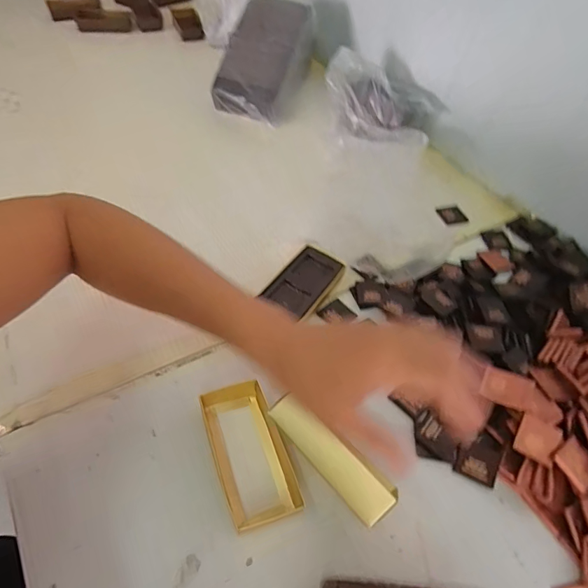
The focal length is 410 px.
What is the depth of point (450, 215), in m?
0.574
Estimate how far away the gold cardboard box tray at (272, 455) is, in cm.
36.6
